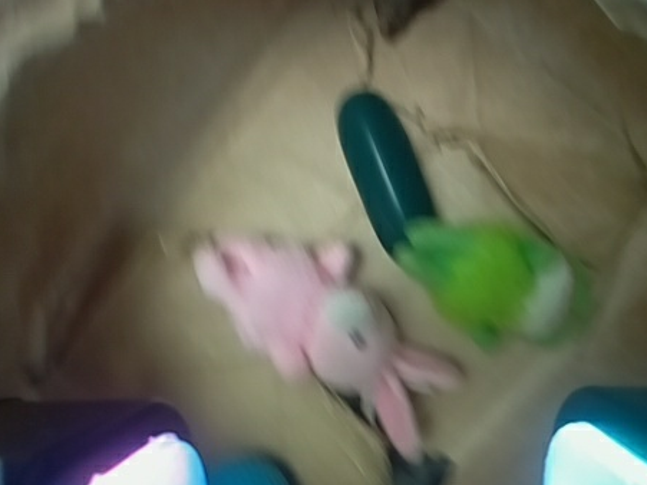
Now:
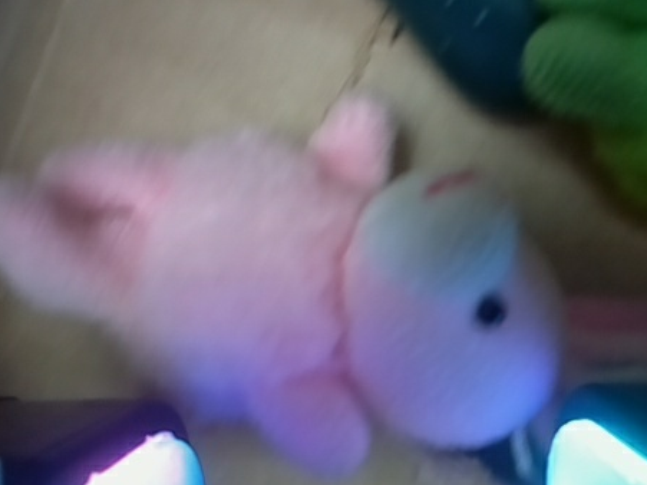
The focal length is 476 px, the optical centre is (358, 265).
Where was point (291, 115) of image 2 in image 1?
[315, 235]
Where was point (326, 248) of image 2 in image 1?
[311, 302]
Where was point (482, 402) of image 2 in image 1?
[349, 369]
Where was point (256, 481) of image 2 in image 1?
[253, 389]
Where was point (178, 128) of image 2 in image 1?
[265, 225]
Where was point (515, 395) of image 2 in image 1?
[361, 370]
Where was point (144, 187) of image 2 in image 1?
[254, 262]
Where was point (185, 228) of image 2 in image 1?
[265, 282]
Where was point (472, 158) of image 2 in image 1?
[386, 276]
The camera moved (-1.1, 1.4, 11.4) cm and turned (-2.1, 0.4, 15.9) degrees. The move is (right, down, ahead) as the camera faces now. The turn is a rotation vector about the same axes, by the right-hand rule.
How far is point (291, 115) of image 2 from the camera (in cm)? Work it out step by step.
Match in image 1: (315, 235)
Lens distortion: small
Without the rotation = (315, 235) rotated by (2.1, -0.4, -15.9) degrees = (303, 231)
Disparity in y = 231 - 115 = 116 px
Pixels from centre = 231 - 265 = -34 px
Depth = (focal length · move down - pixels from centre · move ahead) / disparity = (476 · 1.4 - (-34) · 11.4) / 116 = (666.4 - (-387.6)) / 116 = 1054 / 116 = 9.1 cm
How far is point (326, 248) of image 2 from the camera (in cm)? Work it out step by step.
Match in image 1: (311, 302)
Lens distortion: small
Without the rotation = (311, 302) rotated by (2.1, -0.4, -15.9) degrees = (317, 297)
Disparity in y = 297 - 248 = 49 px
Pixels from centre = 297 - 265 = 32 px
Depth = (focal length · move down - pixels from centre · move ahead) / disparity = (476 · 1.4 - 32 · 11.4) / 49 = (666.4 - 364.8) / 49 = 301.6 / 49 = 6.2 cm
